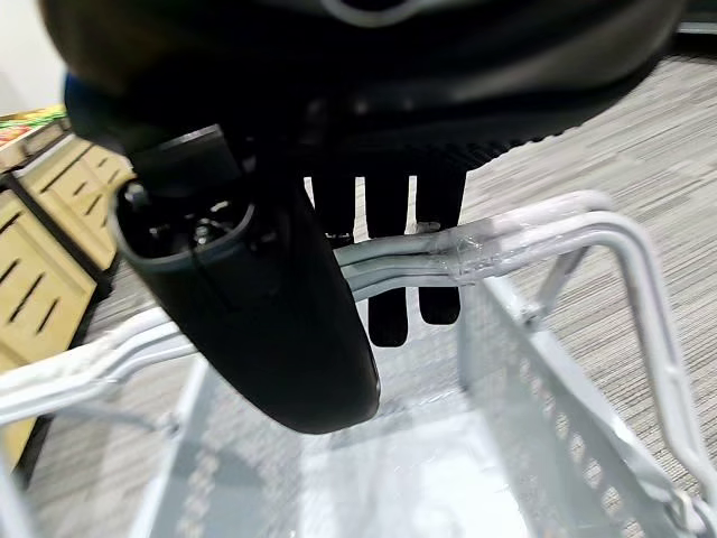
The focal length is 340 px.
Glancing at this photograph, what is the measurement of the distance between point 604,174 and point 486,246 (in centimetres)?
145.1

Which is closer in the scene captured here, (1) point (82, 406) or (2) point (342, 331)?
(2) point (342, 331)

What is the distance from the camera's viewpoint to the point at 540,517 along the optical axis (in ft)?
0.88

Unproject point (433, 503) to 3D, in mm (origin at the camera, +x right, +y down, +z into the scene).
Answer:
(82, 242, 368)

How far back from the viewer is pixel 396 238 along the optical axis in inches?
4.40

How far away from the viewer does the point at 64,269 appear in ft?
4.46

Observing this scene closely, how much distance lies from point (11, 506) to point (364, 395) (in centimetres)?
19.2

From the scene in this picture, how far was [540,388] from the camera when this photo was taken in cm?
22.6

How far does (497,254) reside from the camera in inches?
4.49

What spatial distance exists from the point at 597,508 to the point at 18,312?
4.896 ft

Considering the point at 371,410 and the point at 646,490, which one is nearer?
the point at 371,410

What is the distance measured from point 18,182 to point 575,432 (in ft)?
6.07

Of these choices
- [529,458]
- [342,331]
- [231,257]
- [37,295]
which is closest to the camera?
[231,257]

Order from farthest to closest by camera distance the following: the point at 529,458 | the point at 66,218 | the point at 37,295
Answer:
the point at 66,218 → the point at 37,295 → the point at 529,458

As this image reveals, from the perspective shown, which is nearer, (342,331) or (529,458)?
(342,331)

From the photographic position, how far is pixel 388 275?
111 millimetres

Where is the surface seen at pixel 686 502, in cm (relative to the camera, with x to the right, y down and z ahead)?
(14.2, 9.6, 14.3)

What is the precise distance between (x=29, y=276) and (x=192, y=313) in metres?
1.57

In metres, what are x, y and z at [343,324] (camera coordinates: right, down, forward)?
(-0.003, 0.010, 0.076)

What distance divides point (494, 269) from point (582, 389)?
0.401 feet

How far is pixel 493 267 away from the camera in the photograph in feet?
0.38

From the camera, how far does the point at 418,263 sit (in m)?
0.11

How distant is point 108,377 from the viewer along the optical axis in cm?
13.4
